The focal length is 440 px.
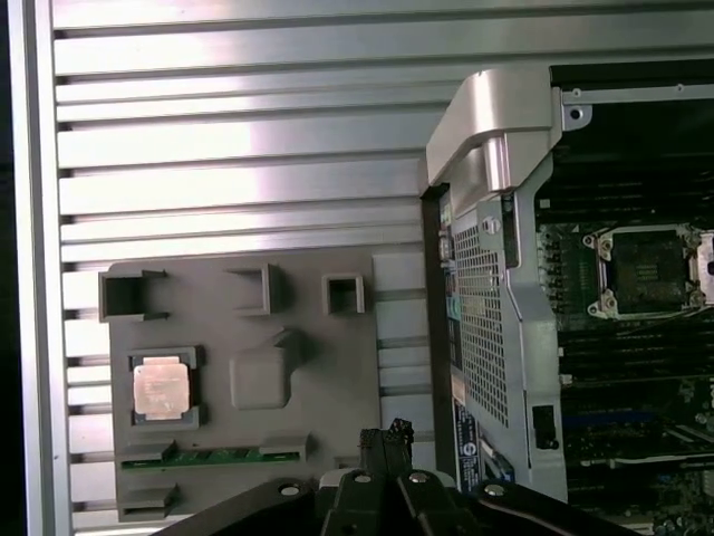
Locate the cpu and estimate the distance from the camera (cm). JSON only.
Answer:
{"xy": [162, 386], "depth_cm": 34.5}

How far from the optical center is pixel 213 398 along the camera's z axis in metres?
0.36

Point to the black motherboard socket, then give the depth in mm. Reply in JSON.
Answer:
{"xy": [649, 269], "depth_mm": 354}

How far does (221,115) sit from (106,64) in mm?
109

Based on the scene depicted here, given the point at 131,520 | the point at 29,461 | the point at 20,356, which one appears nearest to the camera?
the point at 131,520

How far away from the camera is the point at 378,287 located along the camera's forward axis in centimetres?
37.2

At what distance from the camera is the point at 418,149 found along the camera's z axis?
1.229ft

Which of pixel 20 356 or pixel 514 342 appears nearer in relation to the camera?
pixel 514 342

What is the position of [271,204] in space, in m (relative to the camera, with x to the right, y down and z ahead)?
(-0.071, -0.058, 0.372)

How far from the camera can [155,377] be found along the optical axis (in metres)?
0.34

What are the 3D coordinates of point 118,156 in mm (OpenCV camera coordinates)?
(-201, -99, 371)

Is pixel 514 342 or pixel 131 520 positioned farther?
pixel 131 520

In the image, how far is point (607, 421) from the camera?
1.117 ft

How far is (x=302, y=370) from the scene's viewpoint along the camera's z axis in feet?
1.19

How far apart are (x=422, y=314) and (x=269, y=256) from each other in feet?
0.45

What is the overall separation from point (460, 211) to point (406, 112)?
0.12m

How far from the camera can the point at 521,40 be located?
1.238ft

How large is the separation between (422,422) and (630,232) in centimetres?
23.0

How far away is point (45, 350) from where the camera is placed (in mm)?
368
